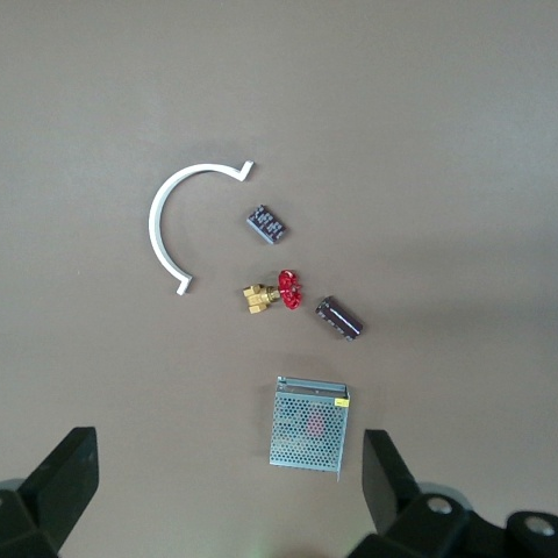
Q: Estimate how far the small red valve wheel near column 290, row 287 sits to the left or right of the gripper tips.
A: 0.050 meters to the right.
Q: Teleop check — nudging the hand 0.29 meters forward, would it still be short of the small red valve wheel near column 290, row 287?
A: yes
